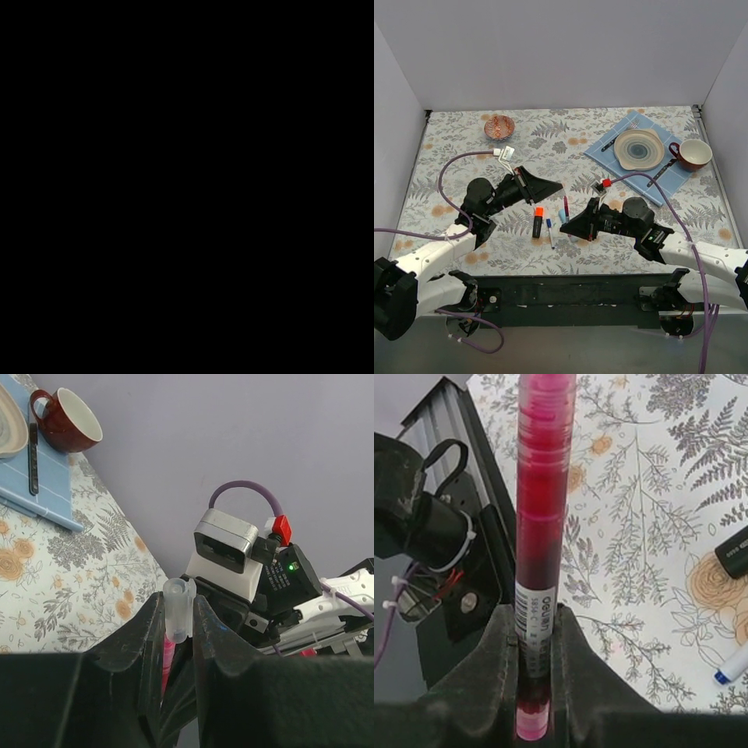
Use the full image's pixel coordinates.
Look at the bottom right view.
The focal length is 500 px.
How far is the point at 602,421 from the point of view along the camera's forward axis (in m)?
0.44

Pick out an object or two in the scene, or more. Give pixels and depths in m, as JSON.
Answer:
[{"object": "thin dark-red pen", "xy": [545, 461], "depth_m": 0.091}]

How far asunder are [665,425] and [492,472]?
0.20 m

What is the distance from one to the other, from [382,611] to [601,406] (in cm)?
32.0

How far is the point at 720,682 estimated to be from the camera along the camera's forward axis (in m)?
0.28

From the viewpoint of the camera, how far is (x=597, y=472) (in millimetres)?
416

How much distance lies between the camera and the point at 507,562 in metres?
0.44

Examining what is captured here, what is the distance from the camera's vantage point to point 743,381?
360mm

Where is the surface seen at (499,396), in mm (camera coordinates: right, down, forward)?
(-73, -193, 580)

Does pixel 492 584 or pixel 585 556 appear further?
pixel 492 584

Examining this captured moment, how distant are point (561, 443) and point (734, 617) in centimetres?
23.1

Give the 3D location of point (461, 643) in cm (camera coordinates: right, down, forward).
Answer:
(-8.8, 7.2, 43.7)

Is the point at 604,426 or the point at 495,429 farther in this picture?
the point at 495,429

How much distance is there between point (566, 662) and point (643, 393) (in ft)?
1.20

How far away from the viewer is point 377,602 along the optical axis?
564mm

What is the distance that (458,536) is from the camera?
461 mm

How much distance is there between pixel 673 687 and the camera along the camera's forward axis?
0.973ft

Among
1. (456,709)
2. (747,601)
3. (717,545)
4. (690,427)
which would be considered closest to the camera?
(456,709)
